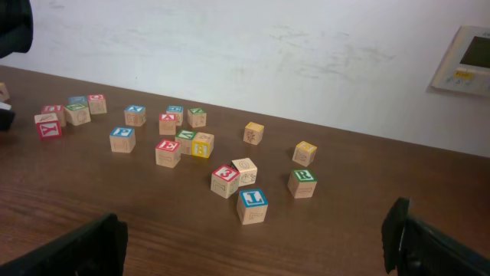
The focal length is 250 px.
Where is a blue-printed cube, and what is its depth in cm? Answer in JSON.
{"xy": [121, 137], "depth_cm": 39.6}
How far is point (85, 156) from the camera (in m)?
0.389
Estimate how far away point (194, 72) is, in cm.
60.7
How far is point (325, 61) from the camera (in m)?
0.550
